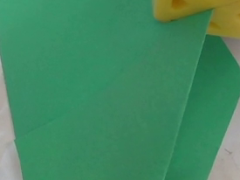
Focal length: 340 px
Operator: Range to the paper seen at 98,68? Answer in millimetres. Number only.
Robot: 119
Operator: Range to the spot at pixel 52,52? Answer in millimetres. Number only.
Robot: 137
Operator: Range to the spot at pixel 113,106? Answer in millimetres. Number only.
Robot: 111
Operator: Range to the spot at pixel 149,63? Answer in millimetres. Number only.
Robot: 102
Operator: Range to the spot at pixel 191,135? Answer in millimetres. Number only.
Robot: 130
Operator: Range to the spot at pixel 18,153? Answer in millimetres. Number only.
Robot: 131
